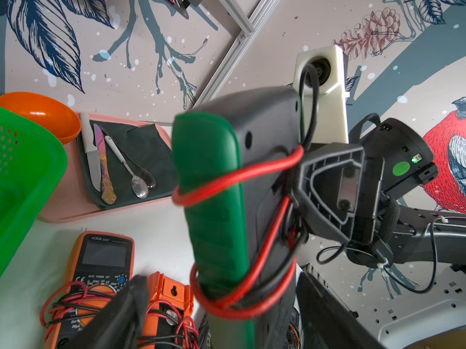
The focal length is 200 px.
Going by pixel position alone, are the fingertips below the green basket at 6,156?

yes

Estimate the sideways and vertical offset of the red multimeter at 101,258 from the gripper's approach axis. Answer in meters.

left 0.171 m; down 0.141 m

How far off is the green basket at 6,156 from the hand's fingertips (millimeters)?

about 363 mm

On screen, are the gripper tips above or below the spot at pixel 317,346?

above

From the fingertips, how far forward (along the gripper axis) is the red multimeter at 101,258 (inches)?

about 5.2 in

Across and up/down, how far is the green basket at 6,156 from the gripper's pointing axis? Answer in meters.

left 0.307 m; down 0.021 m

